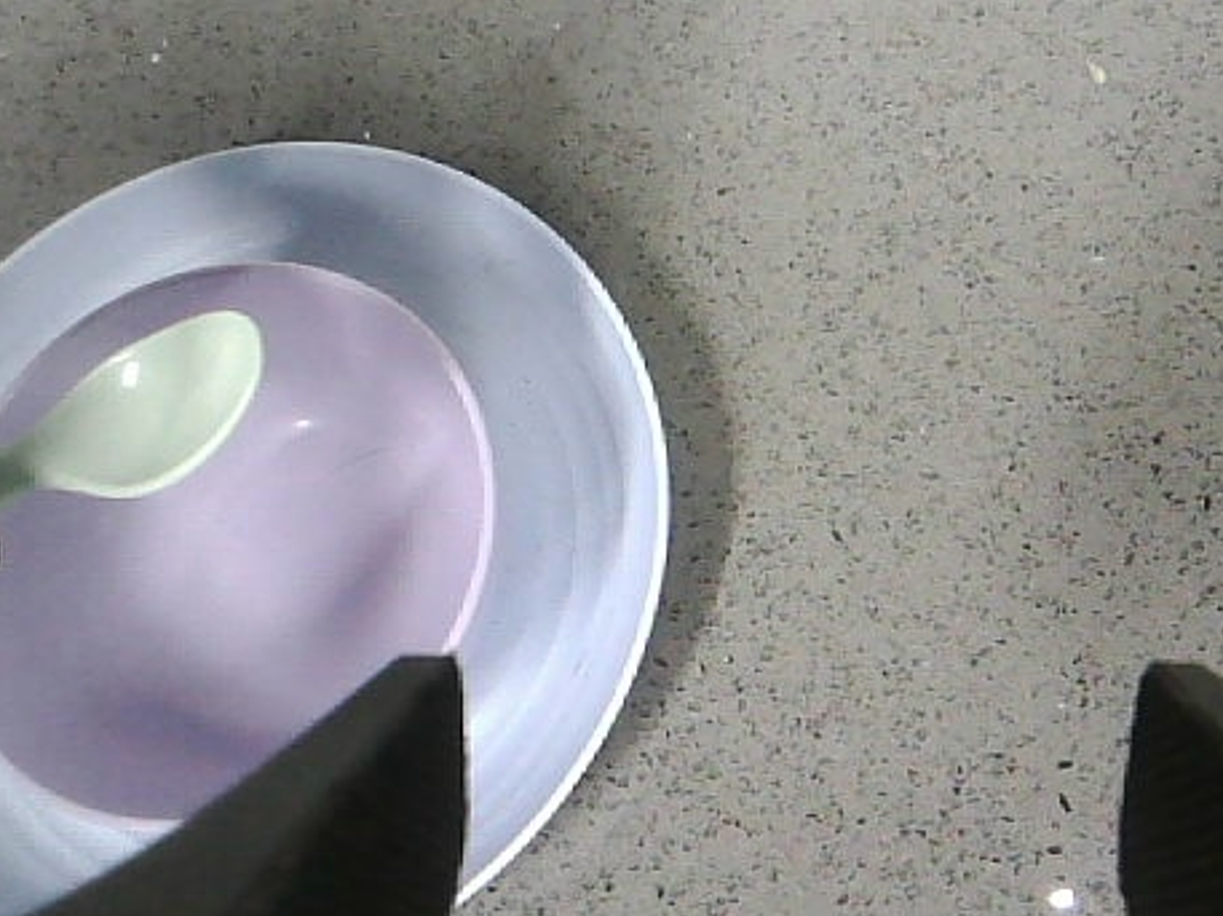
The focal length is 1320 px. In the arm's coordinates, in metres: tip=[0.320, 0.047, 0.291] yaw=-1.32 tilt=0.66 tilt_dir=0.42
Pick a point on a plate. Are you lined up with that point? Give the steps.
Plate: pixel (541, 344)
Going straight down, the gripper lands at: (899, 788)
Offset right in the picture ≈ -0.099 m
Offset up in the picture ≈ 0.119 m
Picture right, in the arm's axes = (cos(yaw), sin(yaw)) = (cos(-1.32), sin(-1.32)) = (0.248, -0.969)
Picture up, in the arm's axes = (-sin(yaw), cos(yaw)) = (0.969, 0.248)
Move = offset right × picture right + offset up × picture up = -0.099 × (0.248, -0.969) + 0.119 × (0.969, 0.248) = (0.091, 0.125) m
Goal = tip + move = (0.320, 0.047) + (0.091, 0.125) = (0.411, 0.172) m
Length of the move = √(0.091² + 0.125²) = 0.155 m
Lined up (within 0.02 m)? 0.155 ≥ 0.02, so no
